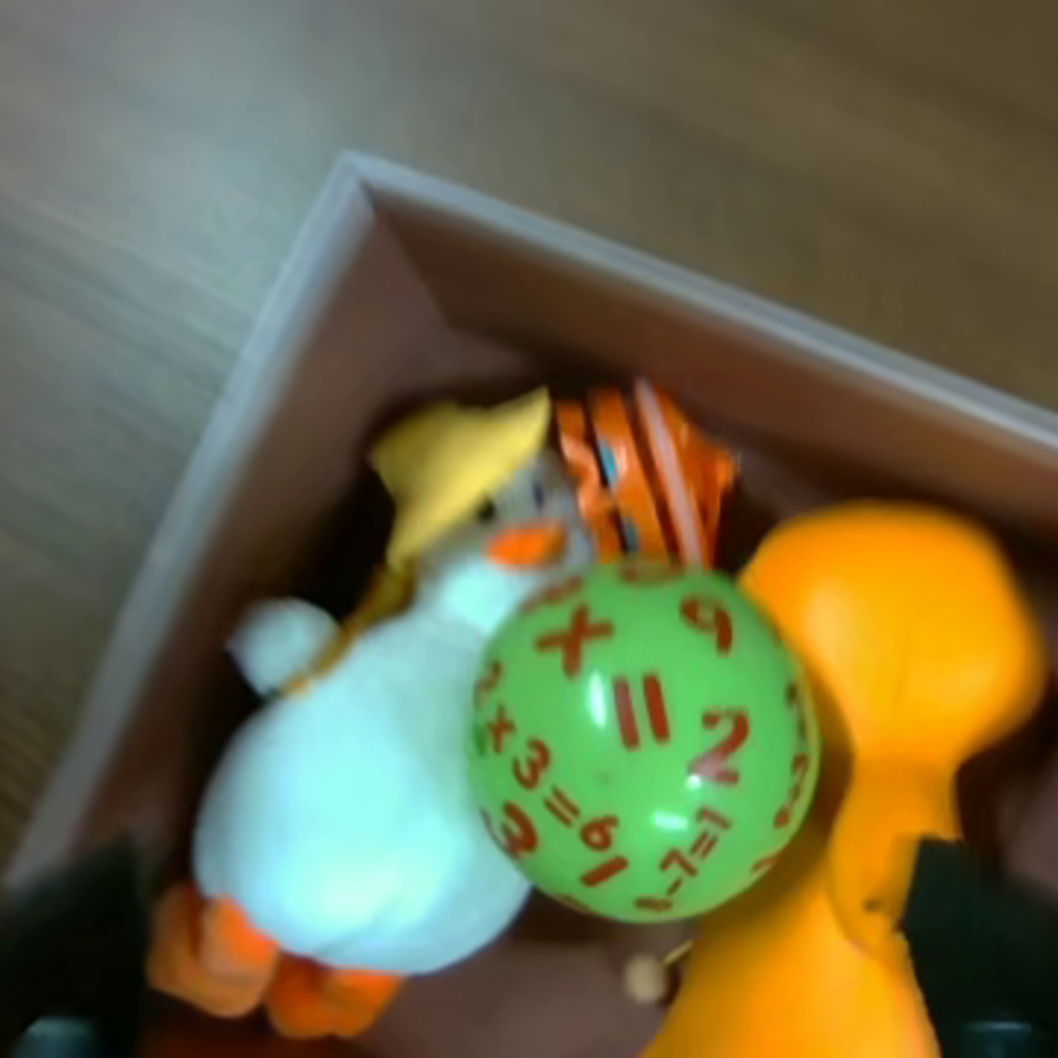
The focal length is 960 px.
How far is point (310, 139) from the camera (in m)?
0.285
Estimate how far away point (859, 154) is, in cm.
26.6
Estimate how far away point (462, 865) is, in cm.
19.3
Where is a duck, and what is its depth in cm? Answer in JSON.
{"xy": [877, 577], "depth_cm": 20.0}
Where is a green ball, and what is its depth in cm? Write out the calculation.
Position in the image: (642, 718)
Edges: (539, 595), (740, 888)
Apparent span = √((740 − 539)² + (888 − 595)²) = 355 px
Physical span ≈ 6.4 cm
Distance from the camera = focal length × physical span ÷ apparent span = 960 × 6.4 ÷ 355 = 17.3 cm
